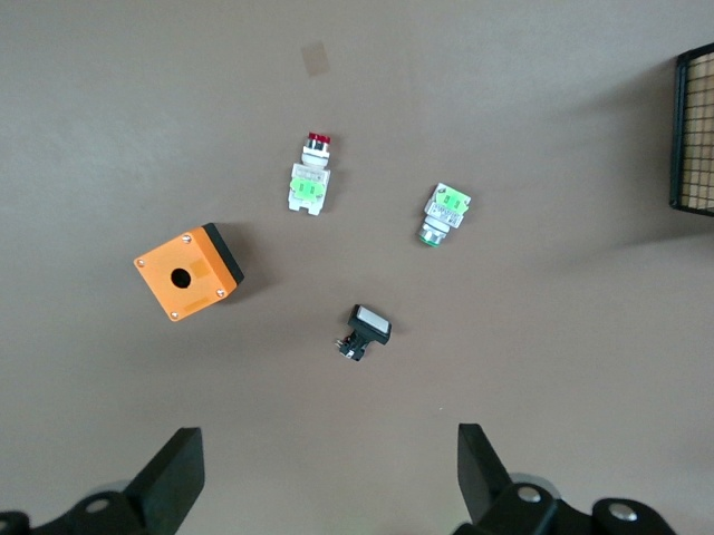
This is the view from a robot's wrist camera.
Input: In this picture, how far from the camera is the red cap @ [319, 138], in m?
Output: From where the picture was taken, the red cap @ [319, 138] is about 0.444 meters away.
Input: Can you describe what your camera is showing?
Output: Several small parts, including an orange housing and pieces with green, red and black sections, lie spread out on a plain grey surface, with dark gripper fingers at the bottom and part of a black-rimmed container at the right edge.
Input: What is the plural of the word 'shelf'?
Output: The plural of 'shelf' is 'shelves'.
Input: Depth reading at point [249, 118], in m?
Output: In this image, the depth of point [249, 118] is roughly 0.459 meters.
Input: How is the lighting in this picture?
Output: The lighting is soft and fairly even, with gentle shadows falling to the right of the objects.
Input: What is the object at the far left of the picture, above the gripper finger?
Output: It is an orange box-shaped housing with a black base and a round hole in its face.
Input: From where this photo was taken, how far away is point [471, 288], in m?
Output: Point [471, 288] appears at a camera distance of 0.506 meters.
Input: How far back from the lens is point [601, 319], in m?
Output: Measured from the camera, point [601, 319] is 0.513 meters away.
